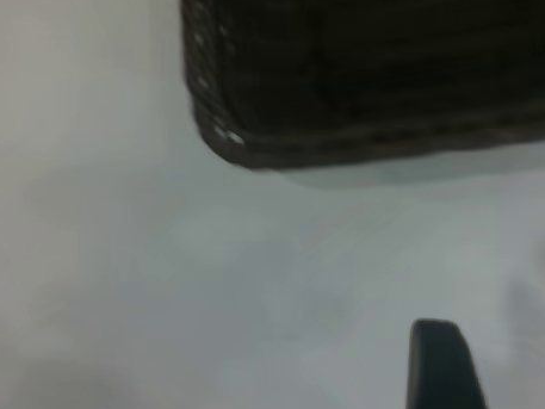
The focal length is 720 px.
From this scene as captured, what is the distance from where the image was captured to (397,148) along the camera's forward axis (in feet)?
0.943

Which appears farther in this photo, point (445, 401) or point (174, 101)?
point (174, 101)

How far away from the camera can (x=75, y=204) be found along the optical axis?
0.446m

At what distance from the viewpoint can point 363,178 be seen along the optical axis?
392mm

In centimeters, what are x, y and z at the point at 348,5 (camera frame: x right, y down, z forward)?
(4.1, -10.8, 39.0)

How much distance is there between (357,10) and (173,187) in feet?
0.477

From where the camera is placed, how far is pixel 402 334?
37.8cm

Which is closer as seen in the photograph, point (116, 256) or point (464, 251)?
point (464, 251)

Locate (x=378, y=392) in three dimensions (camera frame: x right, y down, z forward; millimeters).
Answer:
(55, 98, 379)

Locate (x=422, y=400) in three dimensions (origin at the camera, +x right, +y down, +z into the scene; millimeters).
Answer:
(20, 26, 97)

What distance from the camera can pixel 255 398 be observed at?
400 millimetres

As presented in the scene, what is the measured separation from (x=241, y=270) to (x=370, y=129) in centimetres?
14.9

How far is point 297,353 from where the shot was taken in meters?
0.395

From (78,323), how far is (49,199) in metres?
0.078

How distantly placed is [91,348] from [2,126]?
15.2 centimetres

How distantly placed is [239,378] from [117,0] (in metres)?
0.239

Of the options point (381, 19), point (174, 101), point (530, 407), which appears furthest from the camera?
point (174, 101)

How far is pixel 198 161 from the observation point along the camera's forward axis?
0.422 metres

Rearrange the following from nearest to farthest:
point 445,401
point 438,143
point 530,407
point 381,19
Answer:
point 445,401 → point 438,143 → point 530,407 → point 381,19

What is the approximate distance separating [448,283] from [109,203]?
8.04 inches

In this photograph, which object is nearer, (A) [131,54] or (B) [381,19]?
(B) [381,19]

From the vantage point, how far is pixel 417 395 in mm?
99

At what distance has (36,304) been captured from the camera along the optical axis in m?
0.449
